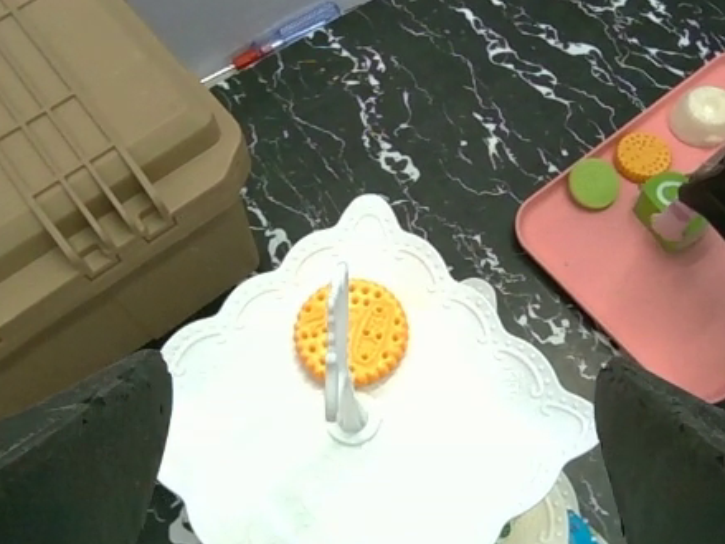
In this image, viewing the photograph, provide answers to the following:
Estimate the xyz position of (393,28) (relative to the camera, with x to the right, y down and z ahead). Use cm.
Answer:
(3.2, -24.1, 71.0)

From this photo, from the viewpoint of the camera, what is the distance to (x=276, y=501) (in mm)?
274

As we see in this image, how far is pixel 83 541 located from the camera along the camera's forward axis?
0.11 meters

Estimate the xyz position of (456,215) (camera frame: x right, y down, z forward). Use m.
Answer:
(0.082, -0.049, 0.617)

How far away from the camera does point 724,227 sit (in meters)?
0.47

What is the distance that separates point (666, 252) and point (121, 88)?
43.6cm

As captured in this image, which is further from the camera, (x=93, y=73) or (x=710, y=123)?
(x=710, y=123)

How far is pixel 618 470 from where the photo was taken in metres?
0.13

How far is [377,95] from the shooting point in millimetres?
677

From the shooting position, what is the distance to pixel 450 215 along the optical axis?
24.33 inches

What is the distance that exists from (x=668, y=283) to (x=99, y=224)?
43.2 cm

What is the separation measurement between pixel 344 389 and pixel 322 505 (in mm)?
47

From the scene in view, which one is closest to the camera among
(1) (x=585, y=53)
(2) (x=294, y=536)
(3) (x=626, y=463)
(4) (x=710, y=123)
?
(3) (x=626, y=463)

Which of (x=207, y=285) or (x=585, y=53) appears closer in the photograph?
(x=207, y=285)

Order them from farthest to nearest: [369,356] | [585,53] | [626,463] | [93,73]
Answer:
[585,53], [93,73], [369,356], [626,463]

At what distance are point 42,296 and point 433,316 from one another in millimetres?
230

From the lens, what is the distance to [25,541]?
0.09 m

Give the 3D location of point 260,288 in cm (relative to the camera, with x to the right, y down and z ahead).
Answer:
(-4.3, 0.7, 30.8)

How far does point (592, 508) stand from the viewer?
20.03 inches

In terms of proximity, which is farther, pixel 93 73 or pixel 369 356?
pixel 93 73

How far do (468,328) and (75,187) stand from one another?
234 mm

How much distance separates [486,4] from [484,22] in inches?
0.95

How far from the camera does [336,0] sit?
725mm
